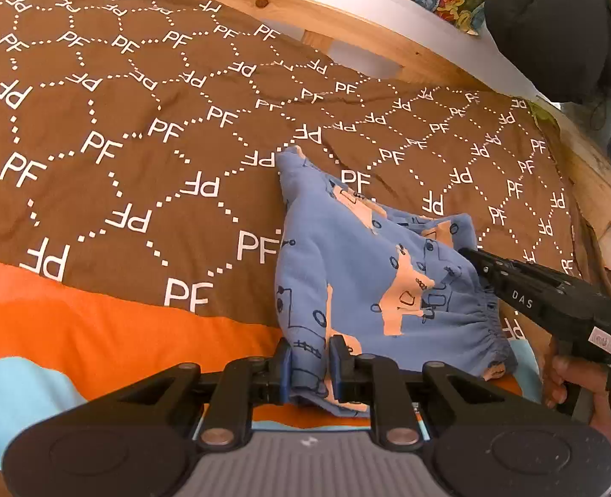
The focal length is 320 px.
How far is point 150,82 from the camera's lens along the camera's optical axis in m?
0.27

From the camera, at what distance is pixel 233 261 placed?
22.4 centimetres

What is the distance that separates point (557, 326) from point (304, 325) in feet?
0.57

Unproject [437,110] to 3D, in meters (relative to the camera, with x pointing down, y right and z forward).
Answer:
(-0.234, 0.218, 0.456)

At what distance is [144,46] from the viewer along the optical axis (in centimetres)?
28.3

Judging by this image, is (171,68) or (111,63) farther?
(171,68)

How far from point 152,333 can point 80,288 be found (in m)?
0.06

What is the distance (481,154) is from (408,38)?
10.47 inches

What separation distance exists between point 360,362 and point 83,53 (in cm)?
35.1

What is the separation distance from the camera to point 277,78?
385 millimetres

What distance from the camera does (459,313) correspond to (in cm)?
23.1

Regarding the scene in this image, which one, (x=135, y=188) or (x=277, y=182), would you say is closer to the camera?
(x=135, y=188)

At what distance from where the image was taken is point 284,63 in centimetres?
41.1

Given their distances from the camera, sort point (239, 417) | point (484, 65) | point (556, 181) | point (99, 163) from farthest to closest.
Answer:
point (484, 65), point (556, 181), point (99, 163), point (239, 417)

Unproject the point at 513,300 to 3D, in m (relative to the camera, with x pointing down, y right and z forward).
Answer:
(0.038, 0.159, 0.199)

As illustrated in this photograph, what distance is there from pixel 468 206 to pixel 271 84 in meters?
0.30

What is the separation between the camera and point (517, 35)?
304 millimetres

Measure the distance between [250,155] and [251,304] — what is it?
0.541ft

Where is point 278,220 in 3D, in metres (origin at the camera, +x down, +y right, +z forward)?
(-0.024, -0.023, 0.267)

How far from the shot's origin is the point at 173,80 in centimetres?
29.9

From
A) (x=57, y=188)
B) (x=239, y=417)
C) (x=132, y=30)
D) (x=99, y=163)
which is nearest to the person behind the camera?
(x=239, y=417)

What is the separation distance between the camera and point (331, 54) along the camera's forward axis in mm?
469

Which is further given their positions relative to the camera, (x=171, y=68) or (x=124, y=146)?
(x=171, y=68)
